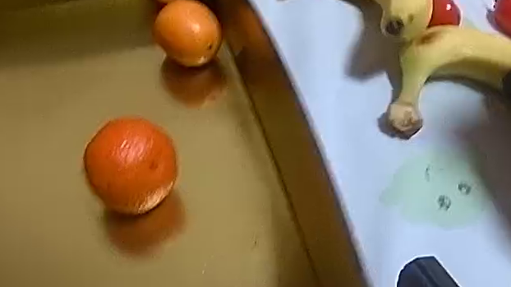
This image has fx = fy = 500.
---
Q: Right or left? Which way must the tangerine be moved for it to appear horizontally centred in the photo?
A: right
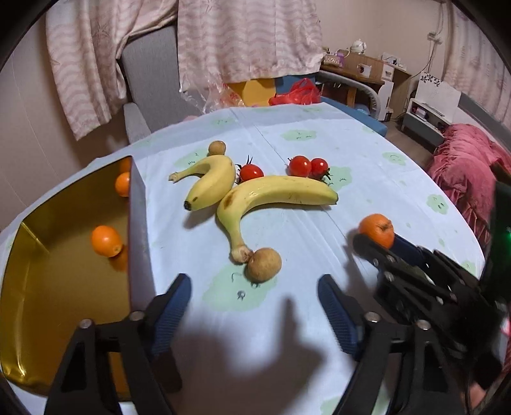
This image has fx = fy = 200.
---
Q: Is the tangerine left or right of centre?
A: right
